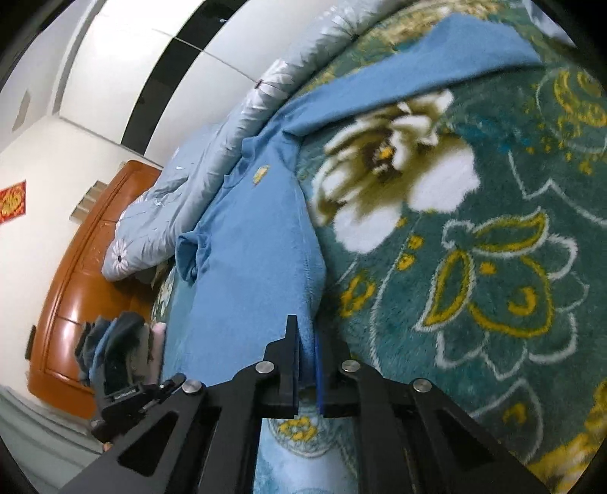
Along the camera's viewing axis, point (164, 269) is 92 cm out.
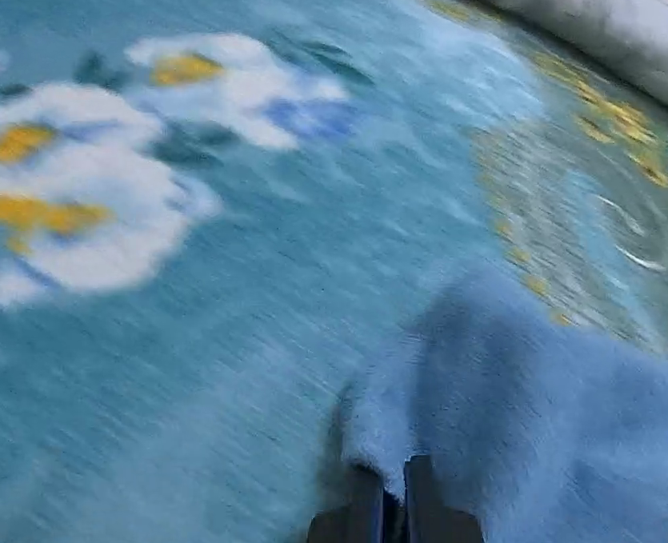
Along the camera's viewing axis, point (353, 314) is 15 cm out.
